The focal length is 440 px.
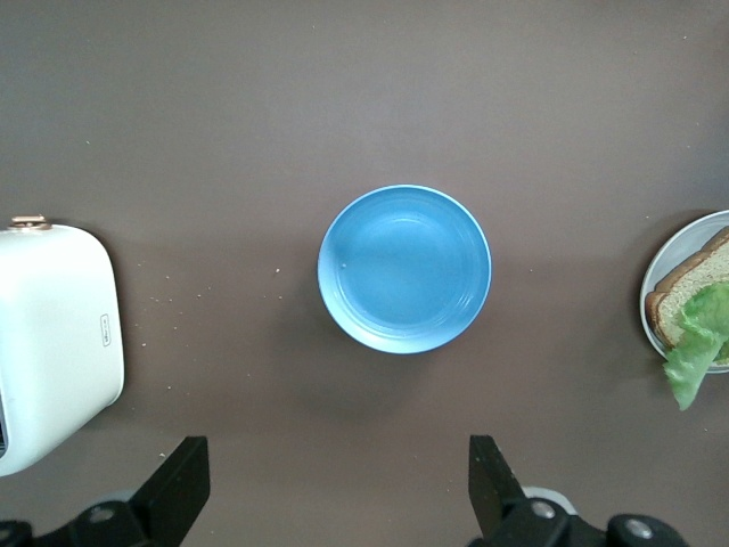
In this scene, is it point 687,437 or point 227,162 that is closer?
point 227,162

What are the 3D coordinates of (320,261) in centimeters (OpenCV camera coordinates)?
(-5.4, -2.0, 50.6)

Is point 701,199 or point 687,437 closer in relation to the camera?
point 701,199

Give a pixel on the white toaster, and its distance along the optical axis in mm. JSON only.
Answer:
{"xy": [51, 342], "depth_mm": 422}

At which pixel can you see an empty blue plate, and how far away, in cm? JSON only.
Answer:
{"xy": [403, 267], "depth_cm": 52.5}

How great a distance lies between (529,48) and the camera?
475mm

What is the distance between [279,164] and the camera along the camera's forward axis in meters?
0.505

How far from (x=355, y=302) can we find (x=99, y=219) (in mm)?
320

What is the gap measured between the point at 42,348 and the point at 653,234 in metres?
0.663

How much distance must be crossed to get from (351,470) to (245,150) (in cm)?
43.1

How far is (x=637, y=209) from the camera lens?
20.16 inches

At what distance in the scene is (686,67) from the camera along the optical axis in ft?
1.566

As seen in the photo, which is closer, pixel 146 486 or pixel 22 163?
pixel 146 486

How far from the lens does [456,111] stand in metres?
0.490

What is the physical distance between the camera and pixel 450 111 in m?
0.490

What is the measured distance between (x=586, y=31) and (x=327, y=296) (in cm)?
40.5

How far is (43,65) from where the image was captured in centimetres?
48.3

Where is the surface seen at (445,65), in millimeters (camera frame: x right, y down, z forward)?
(85, -233, 480)

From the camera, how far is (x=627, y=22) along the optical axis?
46.8 centimetres
